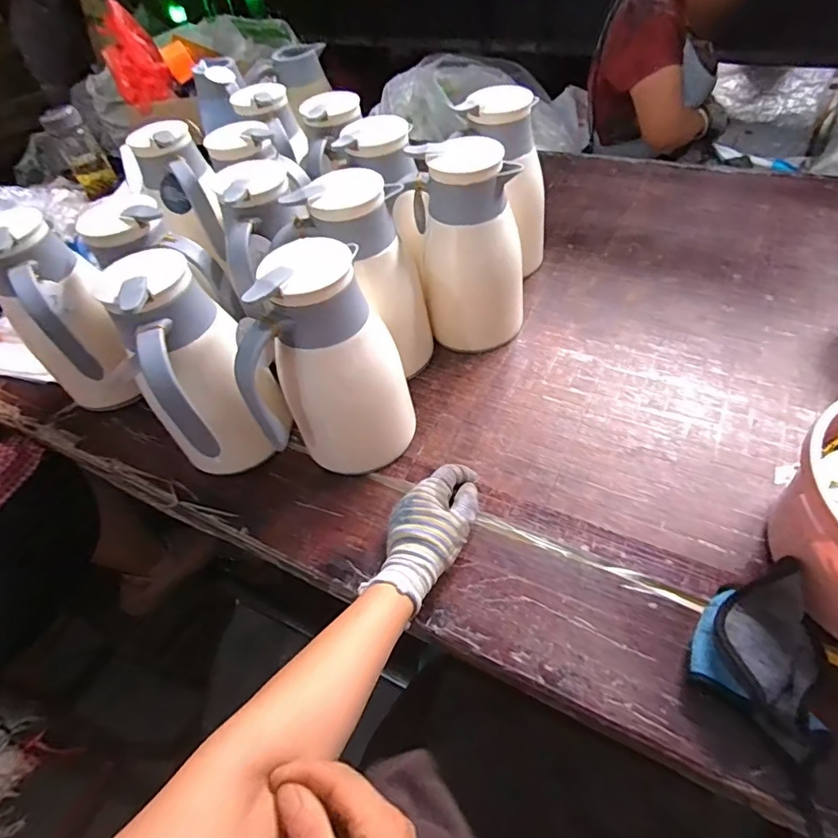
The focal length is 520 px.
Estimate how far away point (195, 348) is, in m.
0.489
